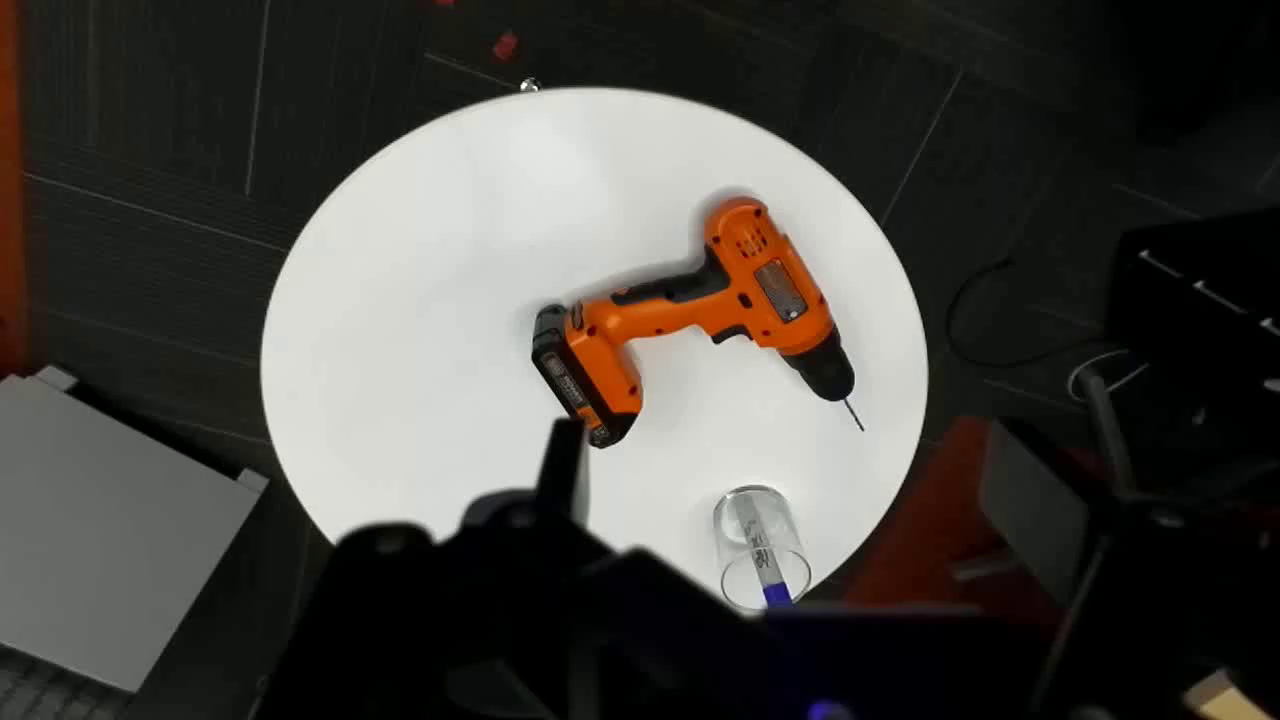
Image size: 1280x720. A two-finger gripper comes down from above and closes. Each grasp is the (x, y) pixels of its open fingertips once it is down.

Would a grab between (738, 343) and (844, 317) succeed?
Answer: Yes

